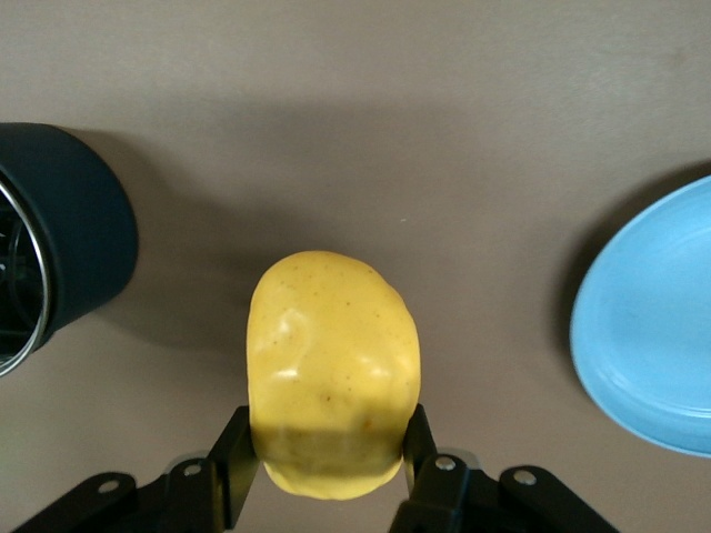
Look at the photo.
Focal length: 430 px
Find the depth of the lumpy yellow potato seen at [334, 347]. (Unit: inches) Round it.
5 in.
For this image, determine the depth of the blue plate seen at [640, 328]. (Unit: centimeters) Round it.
Roughly 28 cm.
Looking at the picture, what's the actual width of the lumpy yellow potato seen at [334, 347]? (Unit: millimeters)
58 mm, roughly.
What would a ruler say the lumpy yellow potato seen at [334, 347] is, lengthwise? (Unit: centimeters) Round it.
I'd say 9 cm.
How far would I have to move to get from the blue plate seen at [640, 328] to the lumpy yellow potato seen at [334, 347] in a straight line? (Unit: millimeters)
About 245 mm.
